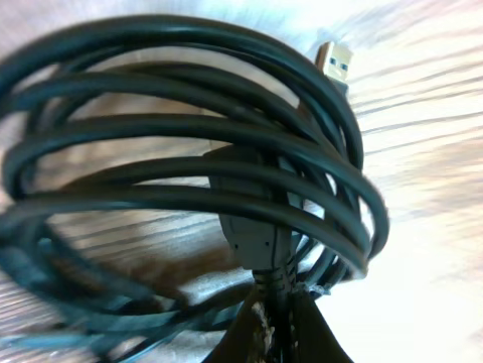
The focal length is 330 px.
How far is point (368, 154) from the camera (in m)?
0.131
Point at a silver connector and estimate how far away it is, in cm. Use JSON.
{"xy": [332, 58], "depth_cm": 11.3}
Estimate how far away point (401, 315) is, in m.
0.165
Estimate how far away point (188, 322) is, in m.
0.138
